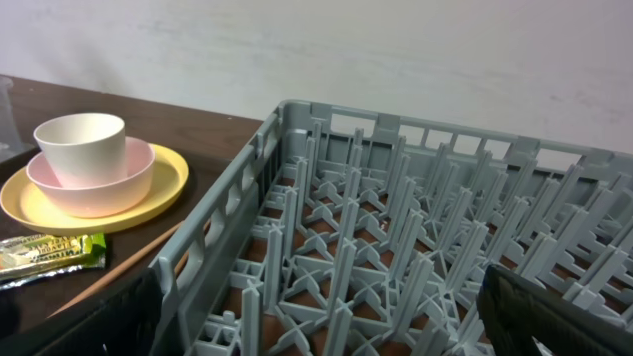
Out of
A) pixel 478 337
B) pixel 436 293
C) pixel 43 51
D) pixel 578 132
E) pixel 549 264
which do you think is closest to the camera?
pixel 478 337

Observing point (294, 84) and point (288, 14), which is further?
point (294, 84)

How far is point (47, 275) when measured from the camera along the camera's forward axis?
0.27 meters

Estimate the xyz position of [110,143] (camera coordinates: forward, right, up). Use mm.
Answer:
(314, -202, 34)

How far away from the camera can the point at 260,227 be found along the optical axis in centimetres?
34.9

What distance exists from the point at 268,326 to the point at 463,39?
0.49 m

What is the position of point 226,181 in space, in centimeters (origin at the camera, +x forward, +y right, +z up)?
(26.3, -7.3, -0.3)

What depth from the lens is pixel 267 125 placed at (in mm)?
366

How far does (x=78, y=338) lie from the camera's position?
65 millimetres

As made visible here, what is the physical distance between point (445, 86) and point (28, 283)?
1.892 ft

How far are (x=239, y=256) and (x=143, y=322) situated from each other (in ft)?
0.74

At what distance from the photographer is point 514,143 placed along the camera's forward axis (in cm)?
38.8

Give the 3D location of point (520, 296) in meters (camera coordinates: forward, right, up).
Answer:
(0.077, 0.048, -0.028)

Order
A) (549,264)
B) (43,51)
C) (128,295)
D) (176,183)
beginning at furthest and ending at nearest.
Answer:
(43,51) → (176,183) → (549,264) → (128,295)

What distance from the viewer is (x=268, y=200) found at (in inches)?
15.38

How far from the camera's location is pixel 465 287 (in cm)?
30.6

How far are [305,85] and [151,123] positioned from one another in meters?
0.28

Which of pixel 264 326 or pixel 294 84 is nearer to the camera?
pixel 264 326

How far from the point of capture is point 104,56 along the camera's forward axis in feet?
2.03

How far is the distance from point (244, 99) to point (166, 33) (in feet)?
0.58

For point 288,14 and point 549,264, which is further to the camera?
point 288,14

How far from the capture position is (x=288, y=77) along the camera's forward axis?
1.884ft

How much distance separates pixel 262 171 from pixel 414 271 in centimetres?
20.0
